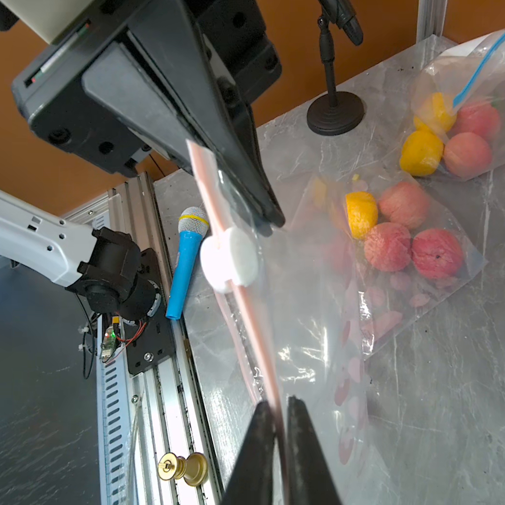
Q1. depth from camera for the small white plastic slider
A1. ~8.6 cm

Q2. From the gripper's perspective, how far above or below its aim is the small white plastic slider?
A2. up 4.5 cm

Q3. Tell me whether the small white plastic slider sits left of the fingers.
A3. yep

